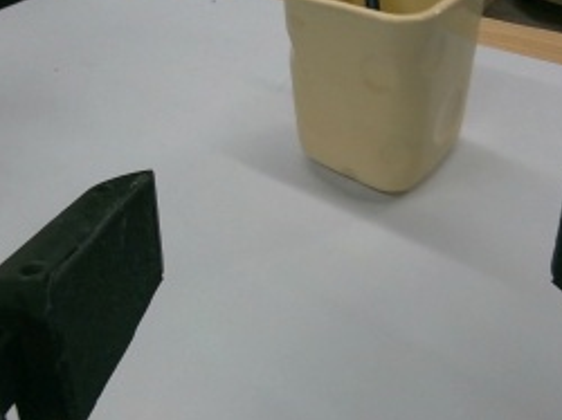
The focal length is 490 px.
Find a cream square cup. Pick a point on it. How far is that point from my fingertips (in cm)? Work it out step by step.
Where the fingertips would meet: at (352, 201), depth: about 11.2 cm
Cream square cup: at (383, 61), depth: about 21.4 cm
Ahead = object depth - fingertip depth = 21.4 - 11.2 = 10.2 cm
Right of the fingertips: about 2.2 cm
Down from the fingertips: about -5.4 cm
Total distance = sqrt(ahead^2 + right^2 + down^2) = sqrt(10.2^2 + 2.2^2 + (-5.4)^2) = 11.7 cm
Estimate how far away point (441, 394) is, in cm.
18.9
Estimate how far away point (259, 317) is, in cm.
22.0
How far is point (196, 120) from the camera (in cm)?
34.2
